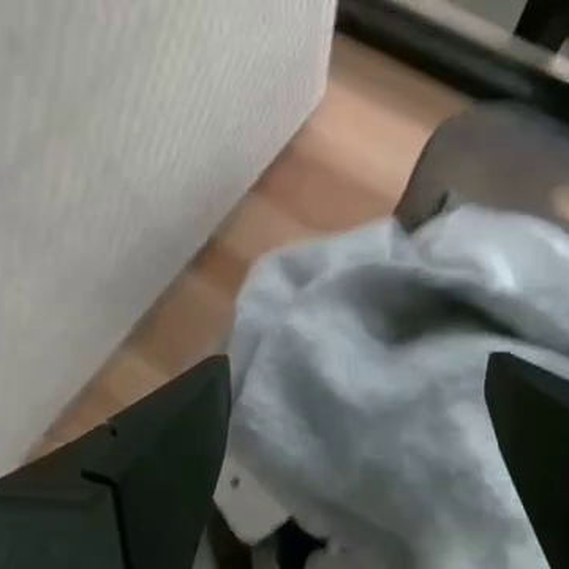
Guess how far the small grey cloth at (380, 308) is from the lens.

Around 16.3 cm

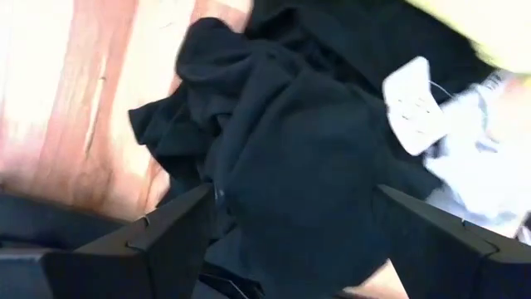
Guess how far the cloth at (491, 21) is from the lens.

Around 17.0 cm

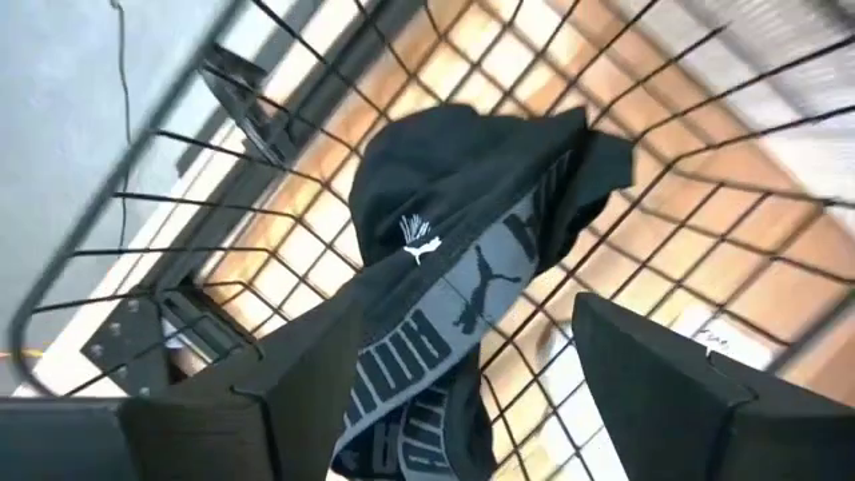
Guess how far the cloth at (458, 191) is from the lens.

Around 22.5 cm

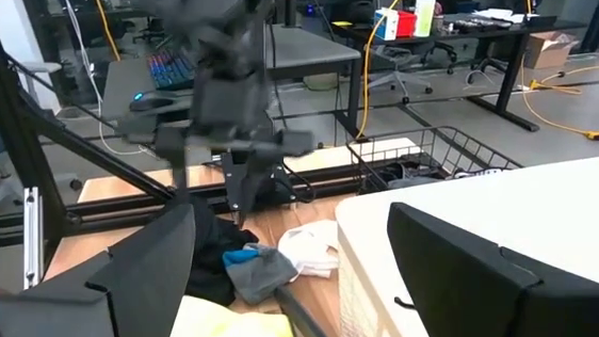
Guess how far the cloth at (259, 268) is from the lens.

Around 47.7 cm

